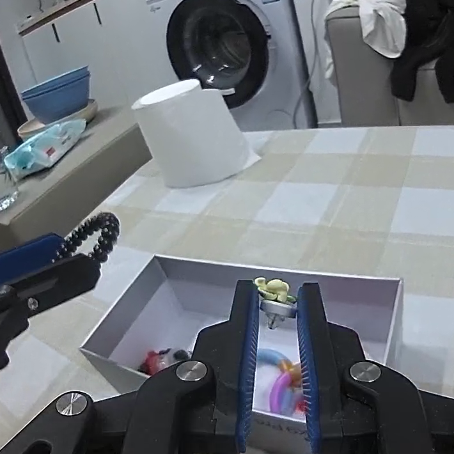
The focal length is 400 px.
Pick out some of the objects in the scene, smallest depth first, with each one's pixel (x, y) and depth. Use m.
- colorful plastic ring: [282, 383]; 0.224 m
- white paper roll: [194, 139]; 0.487 m
- blue plastic bowl: [50, 105]; 0.686 m

